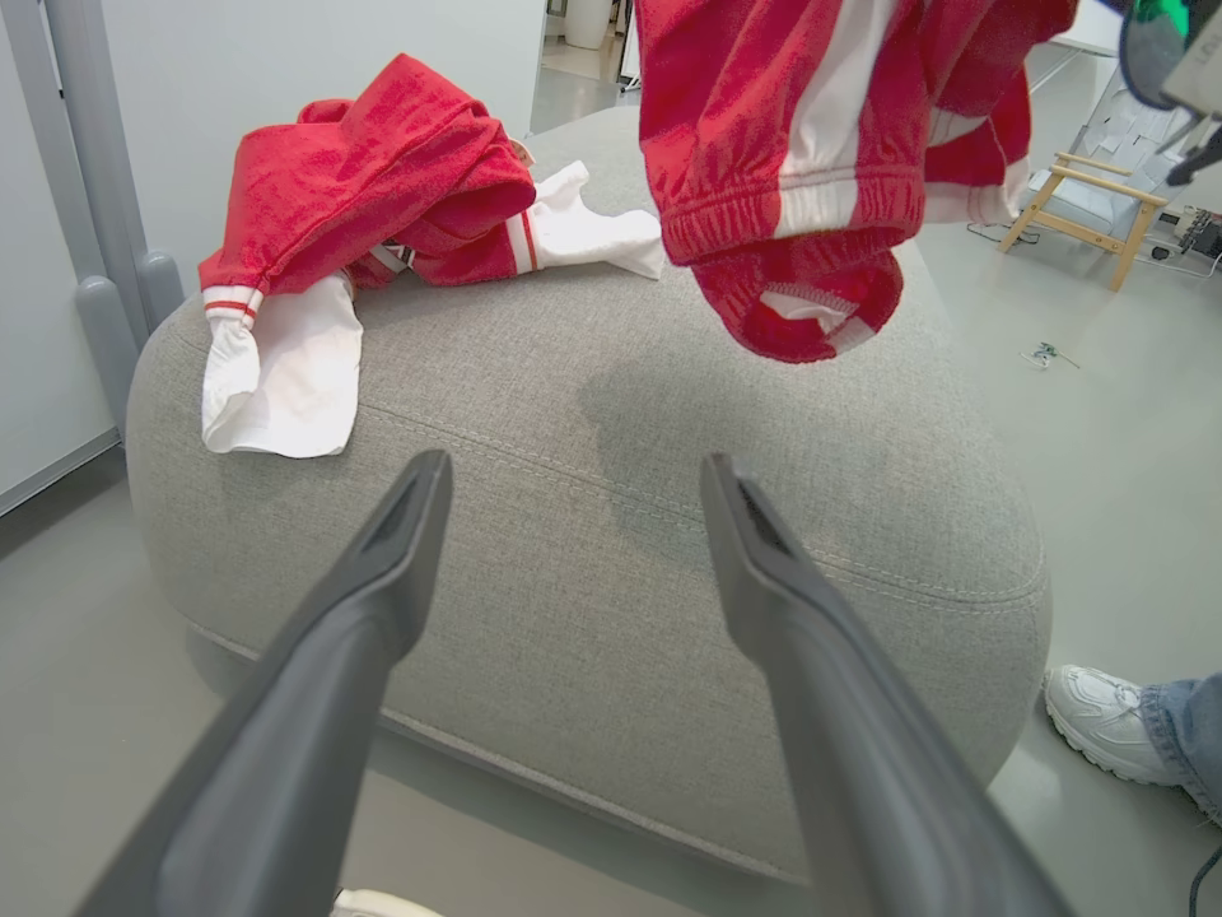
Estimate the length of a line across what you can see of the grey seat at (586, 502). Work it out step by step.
Actual size ≈ 34.1 cm
Endpoints: (571, 268), (607, 815)
Apparent size = sqrt((607 - 571)^2 + (815 - 268)^2) = 548 px
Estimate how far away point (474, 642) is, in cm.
32.8
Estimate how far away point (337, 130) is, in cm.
31.7
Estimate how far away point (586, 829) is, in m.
0.464
